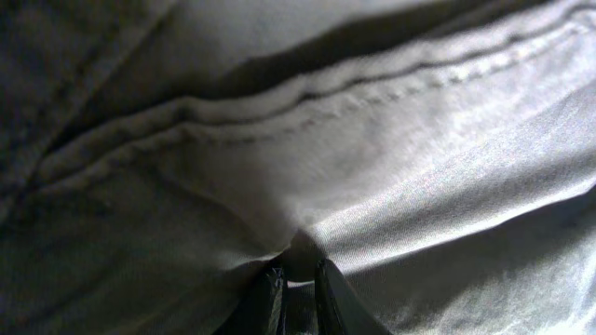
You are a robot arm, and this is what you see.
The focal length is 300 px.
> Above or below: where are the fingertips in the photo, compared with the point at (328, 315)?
Above
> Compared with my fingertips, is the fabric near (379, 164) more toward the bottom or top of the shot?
Top
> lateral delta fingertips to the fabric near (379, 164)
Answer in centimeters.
2.7 centimetres right
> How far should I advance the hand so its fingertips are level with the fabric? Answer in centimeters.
About 2.0 centimetres
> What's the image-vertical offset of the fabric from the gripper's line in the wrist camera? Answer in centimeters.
2.9 centimetres up
